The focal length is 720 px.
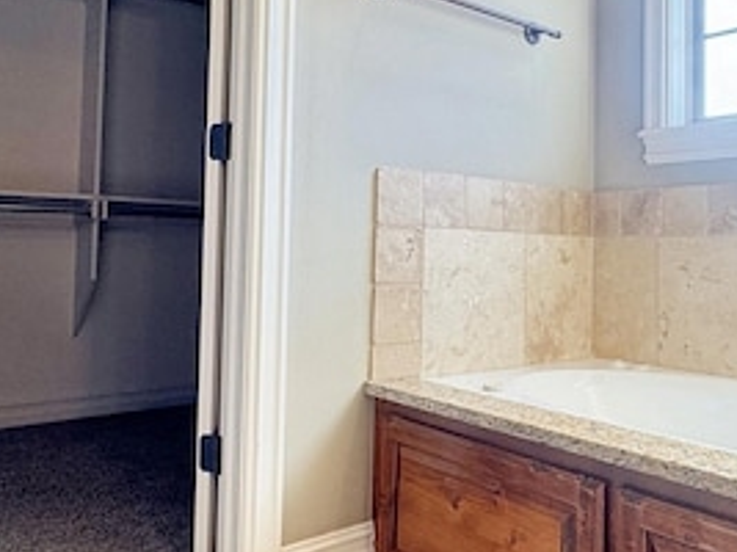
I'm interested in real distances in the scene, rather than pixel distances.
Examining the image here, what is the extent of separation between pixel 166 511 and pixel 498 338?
3.80 feet

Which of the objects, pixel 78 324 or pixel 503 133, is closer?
pixel 503 133

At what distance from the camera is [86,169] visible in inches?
138

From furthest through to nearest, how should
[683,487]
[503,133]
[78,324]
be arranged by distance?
[78,324] → [503,133] → [683,487]

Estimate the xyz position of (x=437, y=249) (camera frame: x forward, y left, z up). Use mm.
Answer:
(1981, -204, 78)

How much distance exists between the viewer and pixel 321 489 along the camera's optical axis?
185 cm

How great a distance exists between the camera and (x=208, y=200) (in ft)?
5.90

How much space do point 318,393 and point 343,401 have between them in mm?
78

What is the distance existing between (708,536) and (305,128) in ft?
4.00

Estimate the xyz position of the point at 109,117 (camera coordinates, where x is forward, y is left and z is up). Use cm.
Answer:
(356, 119, 77)

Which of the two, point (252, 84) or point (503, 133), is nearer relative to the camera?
point (252, 84)

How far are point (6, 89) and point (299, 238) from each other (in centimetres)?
219

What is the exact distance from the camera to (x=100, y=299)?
12.0 feet

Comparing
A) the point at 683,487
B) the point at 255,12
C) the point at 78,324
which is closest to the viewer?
the point at 683,487

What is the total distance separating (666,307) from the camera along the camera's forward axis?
2.13m

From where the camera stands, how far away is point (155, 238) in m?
3.80

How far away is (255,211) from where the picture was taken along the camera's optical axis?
5.59ft

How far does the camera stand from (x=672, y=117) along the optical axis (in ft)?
7.06

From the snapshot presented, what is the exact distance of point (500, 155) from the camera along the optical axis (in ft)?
6.92

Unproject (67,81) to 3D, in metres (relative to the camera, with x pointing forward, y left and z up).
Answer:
(3.45, 1.33, 0.90)

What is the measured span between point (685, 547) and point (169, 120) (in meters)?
3.22

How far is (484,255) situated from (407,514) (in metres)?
0.74
